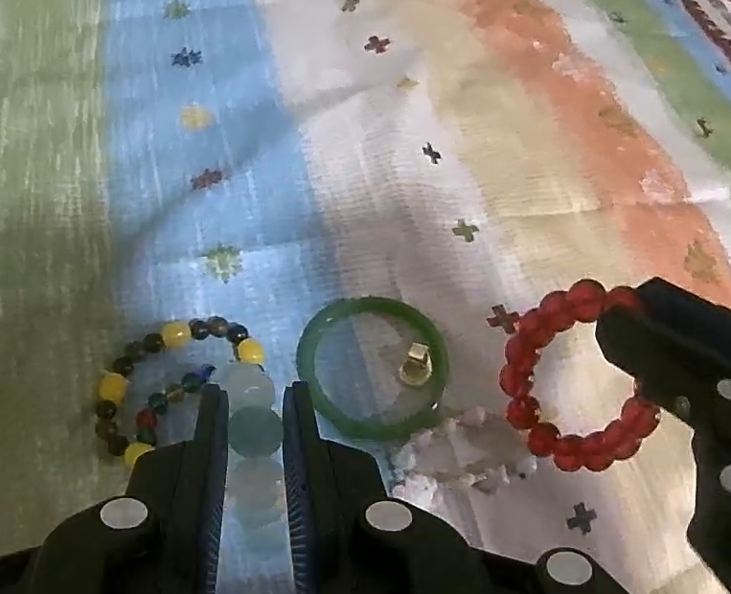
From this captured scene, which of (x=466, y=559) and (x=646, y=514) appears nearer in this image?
(x=466, y=559)

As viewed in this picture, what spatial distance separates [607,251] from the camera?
36.3 centimetres

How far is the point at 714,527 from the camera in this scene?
93 millimetres

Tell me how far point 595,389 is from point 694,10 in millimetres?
642

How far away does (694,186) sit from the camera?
43.2 centimetres

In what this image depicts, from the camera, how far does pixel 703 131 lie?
48.4cm

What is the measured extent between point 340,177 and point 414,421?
0.14m

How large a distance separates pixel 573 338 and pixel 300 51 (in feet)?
0.88

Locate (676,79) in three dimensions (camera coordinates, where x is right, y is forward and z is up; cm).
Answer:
(33.3, 52.1, 21.3)

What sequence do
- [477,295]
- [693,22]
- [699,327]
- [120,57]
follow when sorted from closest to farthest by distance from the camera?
[699,327], [477,295], [120,57], [693,22]

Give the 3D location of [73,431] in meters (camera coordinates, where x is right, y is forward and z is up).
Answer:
(-0.129, 0.237, -0.063)

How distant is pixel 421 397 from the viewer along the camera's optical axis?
0.28 metres

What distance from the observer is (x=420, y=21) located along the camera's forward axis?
0.44 metres

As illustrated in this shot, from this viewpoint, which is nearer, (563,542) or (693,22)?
(563,542)

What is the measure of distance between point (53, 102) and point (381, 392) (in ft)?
0.88

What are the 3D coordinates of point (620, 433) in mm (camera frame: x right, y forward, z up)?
(80, 167, -42)

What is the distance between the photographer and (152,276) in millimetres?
283

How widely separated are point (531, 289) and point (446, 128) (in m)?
0.12

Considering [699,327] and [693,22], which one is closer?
[699,327]

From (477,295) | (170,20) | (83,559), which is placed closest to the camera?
(83,559)

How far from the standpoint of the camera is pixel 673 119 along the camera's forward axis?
1.568 ft

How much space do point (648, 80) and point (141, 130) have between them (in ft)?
1.51

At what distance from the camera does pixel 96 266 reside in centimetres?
28.0
